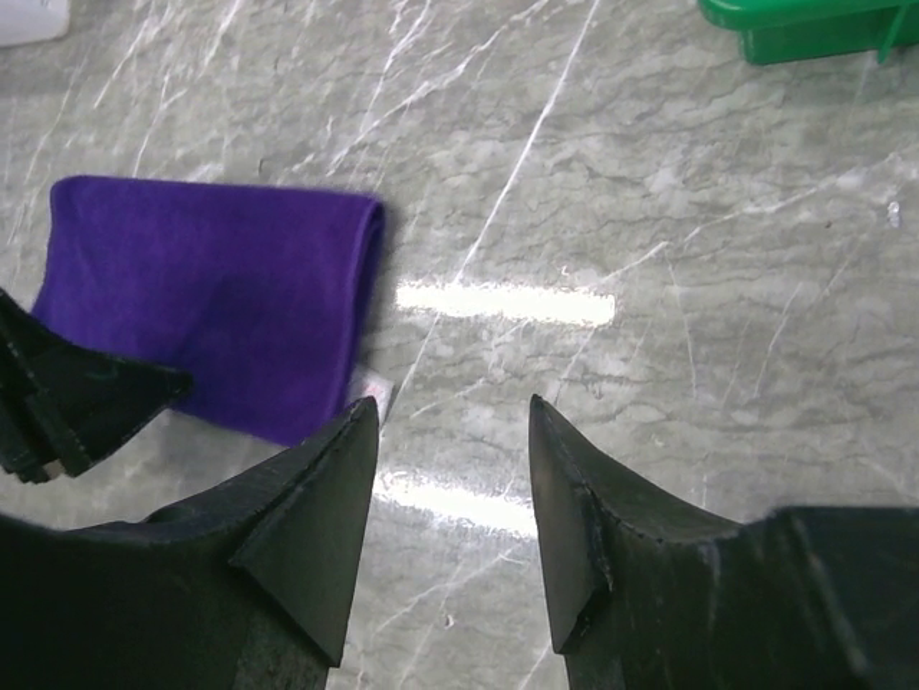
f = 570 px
Would moving the gripper 6.7 cm in its pointing direction leave it still before the towel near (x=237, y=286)?
A) Yes
B) No
Answer:
A) Yes
Is the towel further left than the gripper is?
A) Yes
B) No
Answer:
A) Yes
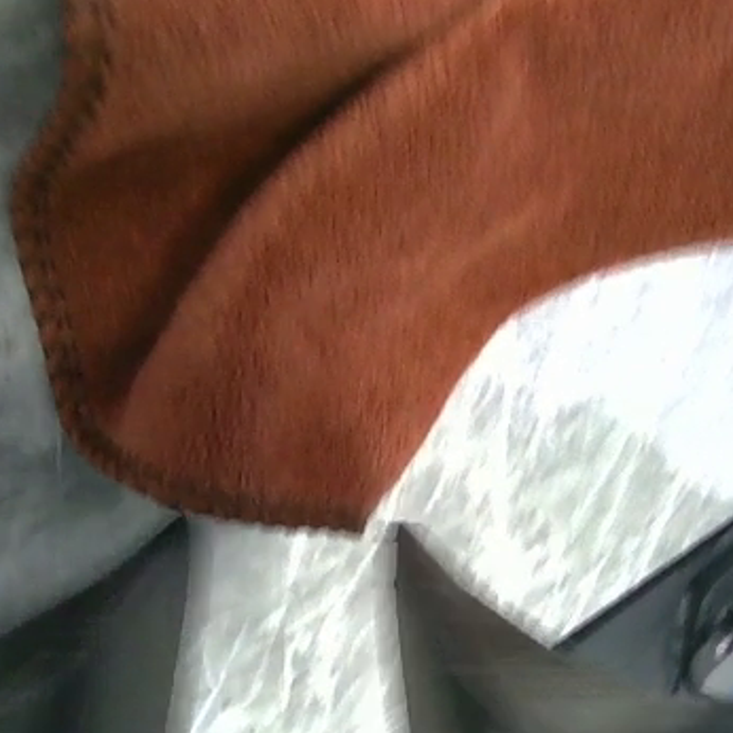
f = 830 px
Would moving the gripper 2 cm in its pointing direction leave it still before the rust-brown towel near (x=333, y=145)?
A) No
B) Yes
Answer:
B) Yes
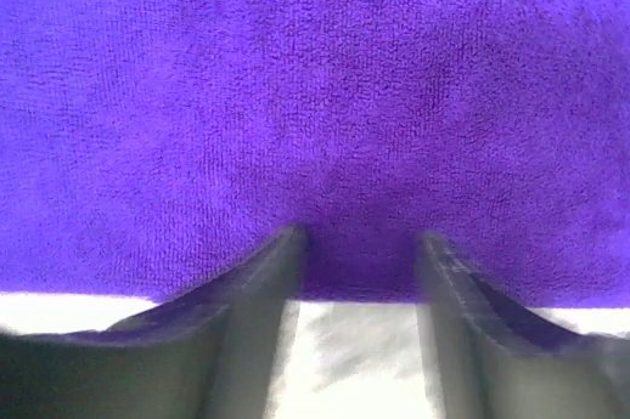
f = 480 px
Would moving the gripper 7.4 cm in its pointing direction leave it still before the towel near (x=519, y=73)?
A) Yes
B) No
Answer:
B) No
